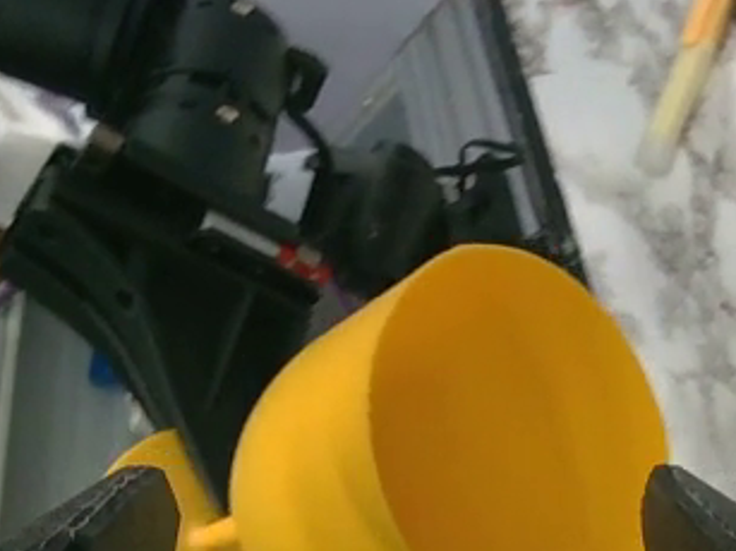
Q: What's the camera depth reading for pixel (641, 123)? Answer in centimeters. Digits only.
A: 57.6
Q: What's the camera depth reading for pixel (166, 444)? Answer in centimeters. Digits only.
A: 31.3
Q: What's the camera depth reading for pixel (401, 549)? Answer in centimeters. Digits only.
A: 16.0
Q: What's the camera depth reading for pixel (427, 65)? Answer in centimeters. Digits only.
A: 80.3
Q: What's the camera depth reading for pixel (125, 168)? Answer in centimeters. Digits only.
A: 31.9
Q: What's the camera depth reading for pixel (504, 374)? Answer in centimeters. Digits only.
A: 21.6
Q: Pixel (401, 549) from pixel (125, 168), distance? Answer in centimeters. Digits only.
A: 19.8
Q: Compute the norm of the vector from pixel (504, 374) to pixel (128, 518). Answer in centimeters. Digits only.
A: 11.2
